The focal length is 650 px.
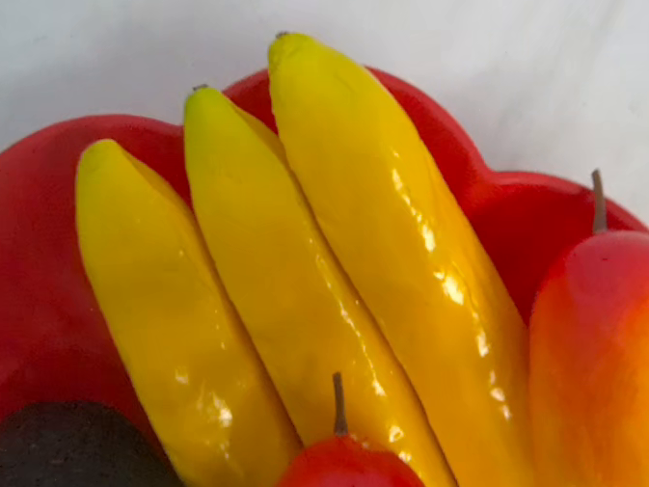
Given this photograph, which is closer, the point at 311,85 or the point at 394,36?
the point at 311,85

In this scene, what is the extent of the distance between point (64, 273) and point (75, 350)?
22mm

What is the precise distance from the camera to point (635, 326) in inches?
5.36

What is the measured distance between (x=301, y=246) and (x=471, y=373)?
0.050 metres

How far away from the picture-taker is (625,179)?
0.224 m

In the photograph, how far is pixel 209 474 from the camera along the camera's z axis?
0.575 ft

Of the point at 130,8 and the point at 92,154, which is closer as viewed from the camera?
the point at 92,154

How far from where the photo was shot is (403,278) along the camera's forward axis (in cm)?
15.7

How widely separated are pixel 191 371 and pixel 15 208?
6.8 centimetres

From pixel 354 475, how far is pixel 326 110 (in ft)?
0.253

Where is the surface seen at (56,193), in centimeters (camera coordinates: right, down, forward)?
(-7.6, -1.4, 19.2)

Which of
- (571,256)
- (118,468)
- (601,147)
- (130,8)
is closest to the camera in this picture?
(571,256)

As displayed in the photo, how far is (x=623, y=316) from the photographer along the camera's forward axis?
0.452ft

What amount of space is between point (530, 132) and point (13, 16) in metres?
0.199

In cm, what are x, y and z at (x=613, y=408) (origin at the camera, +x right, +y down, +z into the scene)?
(5.9, 3.1, 13.2)

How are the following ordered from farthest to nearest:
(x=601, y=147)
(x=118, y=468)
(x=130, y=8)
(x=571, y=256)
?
(x=130, y=8), (x=601, y=147), (x=118, y=468), (x=571, y=256)

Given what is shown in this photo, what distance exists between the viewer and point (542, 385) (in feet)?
0.482

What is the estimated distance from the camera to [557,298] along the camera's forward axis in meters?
0.149

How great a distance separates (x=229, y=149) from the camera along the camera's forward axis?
16.5cm

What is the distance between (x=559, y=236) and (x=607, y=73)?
8.9 centimetres

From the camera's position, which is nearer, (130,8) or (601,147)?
(601,147)

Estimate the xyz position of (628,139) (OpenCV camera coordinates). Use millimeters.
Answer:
(110, -36, 226)

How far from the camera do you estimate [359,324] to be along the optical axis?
0.166 meters
